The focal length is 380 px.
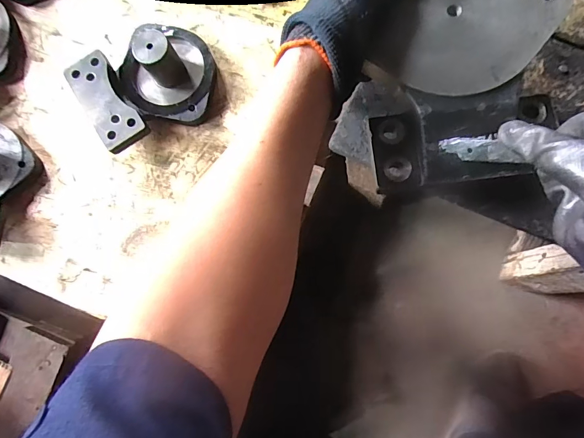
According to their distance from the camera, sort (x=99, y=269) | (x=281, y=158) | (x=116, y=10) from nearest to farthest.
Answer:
(x=281, y=158) < (x=99, y=269) < (x=116, y=10)

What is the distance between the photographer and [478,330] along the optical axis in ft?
1.95

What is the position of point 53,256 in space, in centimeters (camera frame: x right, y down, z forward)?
(-32.2, 5.0, 51.4)

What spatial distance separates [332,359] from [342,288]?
11.6 cm

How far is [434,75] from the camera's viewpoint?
28.1 cm

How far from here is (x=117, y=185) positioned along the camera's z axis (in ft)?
1.73

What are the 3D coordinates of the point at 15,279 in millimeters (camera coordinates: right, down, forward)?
(-365, 80, 503)

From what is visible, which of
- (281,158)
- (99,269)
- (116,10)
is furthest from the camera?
(116,10)

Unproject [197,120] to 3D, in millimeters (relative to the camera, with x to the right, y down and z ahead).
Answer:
(-133, -139, 537)

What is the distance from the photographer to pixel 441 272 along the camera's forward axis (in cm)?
62.2

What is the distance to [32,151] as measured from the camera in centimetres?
52.7

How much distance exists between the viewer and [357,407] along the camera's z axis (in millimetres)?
621

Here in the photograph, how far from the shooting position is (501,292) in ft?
2.00

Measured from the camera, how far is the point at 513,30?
0.28 m

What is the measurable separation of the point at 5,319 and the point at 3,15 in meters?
0.43

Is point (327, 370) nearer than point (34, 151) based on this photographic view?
No

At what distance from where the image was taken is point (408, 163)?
0.990 ft

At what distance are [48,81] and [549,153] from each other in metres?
0.62

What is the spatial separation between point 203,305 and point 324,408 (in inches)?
20.33

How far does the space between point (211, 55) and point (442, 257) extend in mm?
472

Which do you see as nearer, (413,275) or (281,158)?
(281,158)

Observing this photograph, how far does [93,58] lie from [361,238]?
478 millimetres

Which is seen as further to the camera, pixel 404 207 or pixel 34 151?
pixel 404 207
